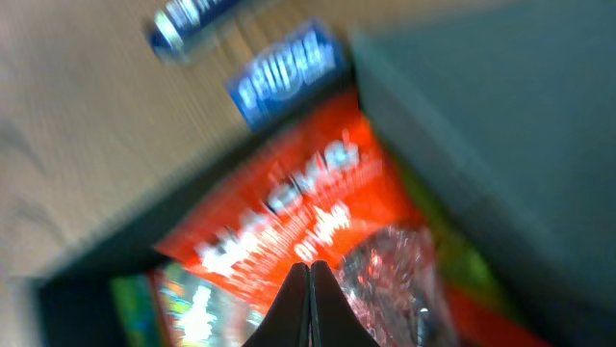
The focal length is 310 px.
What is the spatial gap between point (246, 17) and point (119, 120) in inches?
5.27

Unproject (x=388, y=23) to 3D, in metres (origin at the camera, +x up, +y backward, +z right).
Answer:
(0.104, -0.218, 0.058)

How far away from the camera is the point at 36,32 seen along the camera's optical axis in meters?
0.318

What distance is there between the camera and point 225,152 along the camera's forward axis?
0.446 ft

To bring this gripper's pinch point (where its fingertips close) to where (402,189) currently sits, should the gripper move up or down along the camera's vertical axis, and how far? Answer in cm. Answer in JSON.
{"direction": "up", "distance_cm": 2.8}

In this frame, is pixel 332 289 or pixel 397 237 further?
pixel 397 237

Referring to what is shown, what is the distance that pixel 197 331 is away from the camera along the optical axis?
0.166 m

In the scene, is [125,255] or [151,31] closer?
[125,255]

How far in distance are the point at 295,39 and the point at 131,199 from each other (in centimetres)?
16.5

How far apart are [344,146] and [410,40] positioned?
2.07 inches

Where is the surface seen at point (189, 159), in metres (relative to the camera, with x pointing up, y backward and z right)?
(0.009, -0.227, -0.084)

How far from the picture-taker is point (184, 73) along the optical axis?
252mm

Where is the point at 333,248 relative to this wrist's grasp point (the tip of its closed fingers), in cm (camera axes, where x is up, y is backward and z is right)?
(0.5, -2.9, 1.1)

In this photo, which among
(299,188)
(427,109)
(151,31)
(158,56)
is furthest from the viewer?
(158,56)

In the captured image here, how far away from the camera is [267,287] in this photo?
0.130 metres

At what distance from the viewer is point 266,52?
237 mm

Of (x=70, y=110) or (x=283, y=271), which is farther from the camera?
(x=70, y=110)

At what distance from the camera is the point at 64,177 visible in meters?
0.252

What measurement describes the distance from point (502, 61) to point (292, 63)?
0.117m

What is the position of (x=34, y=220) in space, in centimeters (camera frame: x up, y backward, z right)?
(-3.9, -24.8, -21.8)

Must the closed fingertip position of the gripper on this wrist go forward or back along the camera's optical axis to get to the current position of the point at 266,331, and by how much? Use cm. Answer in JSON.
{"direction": "back", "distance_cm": 3.4}

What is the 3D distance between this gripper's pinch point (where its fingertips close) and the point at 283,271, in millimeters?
35

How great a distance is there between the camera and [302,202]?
135 millimetres

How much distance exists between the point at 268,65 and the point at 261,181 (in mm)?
97

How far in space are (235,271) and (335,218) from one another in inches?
1.91

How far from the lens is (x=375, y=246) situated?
0.120m

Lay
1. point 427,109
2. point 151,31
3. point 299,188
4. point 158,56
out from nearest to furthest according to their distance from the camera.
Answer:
point 427,109 < point 299,188 < point 151,31 < point 158,56
